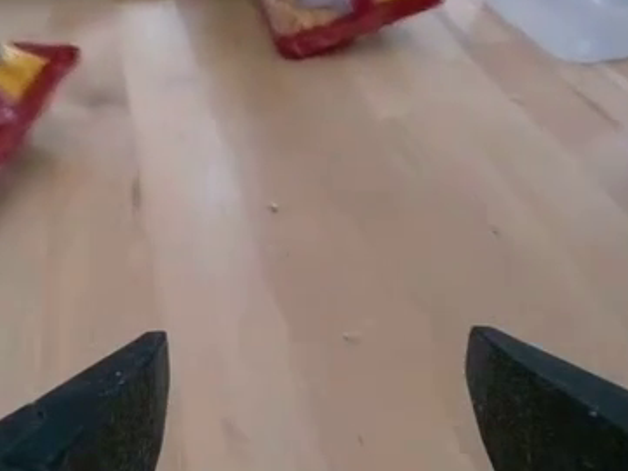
**Question:** Point (343,65) is how far from the camera? Roughly is fine.
**Answer:** Estimated at 39 centimeters.

**Question:** At what distance from the camera does point (458,7) appear? Roughly is fine.
**Answer:** Depth: 47 centimeters.

**Question:** How far back from the lens is point (595,452)? Roughly is fine.
**Answer:** Close to 7 centimeters.

**Question:** Please tell me the depth of point (63,2) as seen from the camera. Roughly is fine.
**Answer:** About 42 centimeters.

**Question:** Which is more close to camera, point (380,59) or point (89,381)?
**Answer:** Looks like point (89,381).

